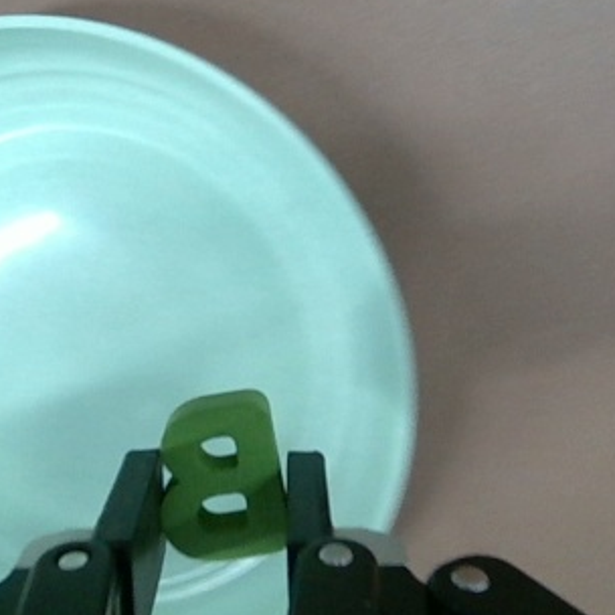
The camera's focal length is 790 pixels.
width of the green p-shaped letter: 2.1 cm
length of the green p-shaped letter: 3.1 cm
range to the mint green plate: 22.9 cm
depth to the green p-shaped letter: 15.4 cm
